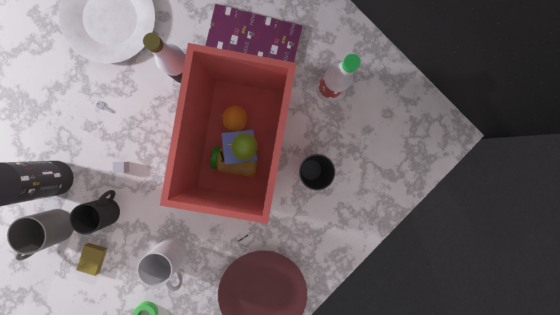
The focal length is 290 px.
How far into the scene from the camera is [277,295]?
2.494ft

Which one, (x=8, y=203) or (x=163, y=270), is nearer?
(x=8, y=203)

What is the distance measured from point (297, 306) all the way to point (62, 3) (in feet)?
3.13

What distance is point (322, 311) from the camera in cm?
149.4

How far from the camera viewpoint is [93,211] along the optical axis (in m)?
0.74

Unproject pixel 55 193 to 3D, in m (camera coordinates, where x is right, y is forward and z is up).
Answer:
(-0.537, 0.702, -0.086)

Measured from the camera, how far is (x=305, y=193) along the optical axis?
2.503ft

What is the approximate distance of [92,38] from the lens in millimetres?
737

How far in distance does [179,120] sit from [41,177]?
0.37 metres

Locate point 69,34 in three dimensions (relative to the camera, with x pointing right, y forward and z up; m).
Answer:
(-0.519, 0.725, 0.305)

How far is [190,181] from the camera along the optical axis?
677 millimetres

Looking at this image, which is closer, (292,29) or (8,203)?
(8,203)

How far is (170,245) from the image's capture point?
0.70 meters

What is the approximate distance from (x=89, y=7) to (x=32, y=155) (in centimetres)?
40.0

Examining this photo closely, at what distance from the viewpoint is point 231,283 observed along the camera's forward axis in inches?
29.48

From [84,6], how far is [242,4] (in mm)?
394

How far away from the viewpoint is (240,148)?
0.63 m

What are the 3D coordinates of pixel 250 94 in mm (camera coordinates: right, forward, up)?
(-74, 752, 162)

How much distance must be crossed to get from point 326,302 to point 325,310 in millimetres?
42

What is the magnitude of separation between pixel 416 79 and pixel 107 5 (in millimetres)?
811
